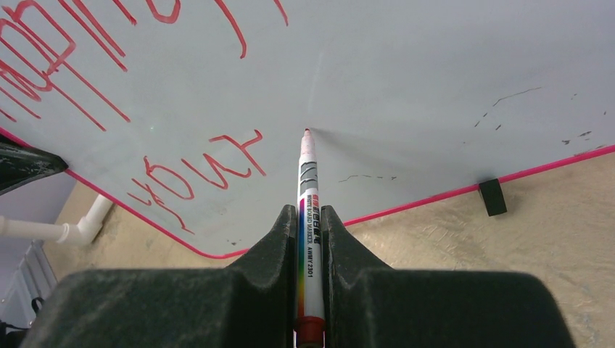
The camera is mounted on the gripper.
Operator: Give the range difference of the spot at pixel (x=286, y=93) relative to the spot at pixel (x=420, y=40). Measure in mm. Just the number.
Robot: 30
Operator: So how far is the marker at (x=307, y=170) from the spot at pixel (x=286, y=93)? Measure in mm. Just the number.
Robot: 57
Operator: Can you tell how far the marker at (x=307, y=170) is from the camera? Measure in mm. Just the number.
Robot: 160
Operator: Of the spot at pixel (x=484, y=125) and the spot at pixel (x=170, y=247), which lies nearer to the camera?
Robot: spot at pixel (x=484, y=125)
Operator: Can you tell how far the spot at pixel (x=499, y=235) is from the camera? Measure in mm. Just the number.
Robot: 235
Operator: Tell me the distance from the viewpoint to the spot at pixel (x=137, y=259). Measure in mm. Just the number.
Robot: 460
